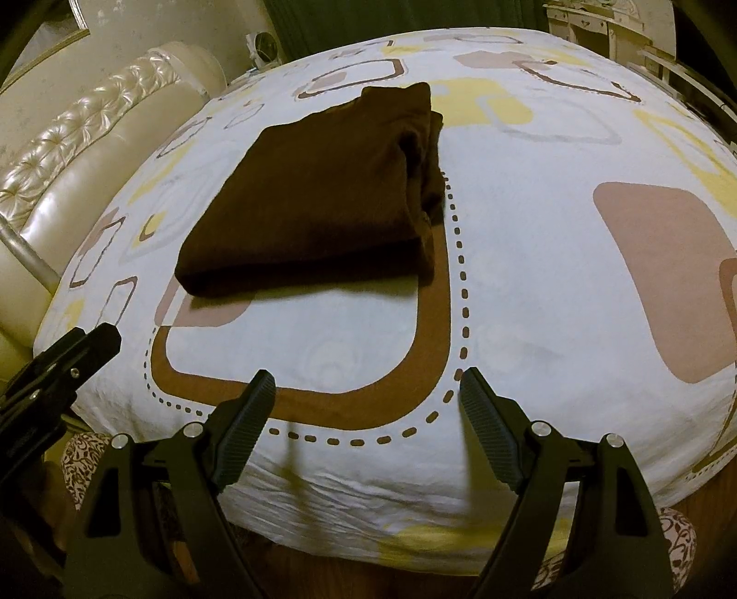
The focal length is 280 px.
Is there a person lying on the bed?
No, nobody is on it.
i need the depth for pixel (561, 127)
Approx. 21.2 cm.
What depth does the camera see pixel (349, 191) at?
Approx. 15.0 cm.
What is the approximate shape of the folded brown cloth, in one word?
Rectangular
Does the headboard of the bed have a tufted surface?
Yes, it is tufted.
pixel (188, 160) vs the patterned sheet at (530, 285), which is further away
Pixel (188, 160).
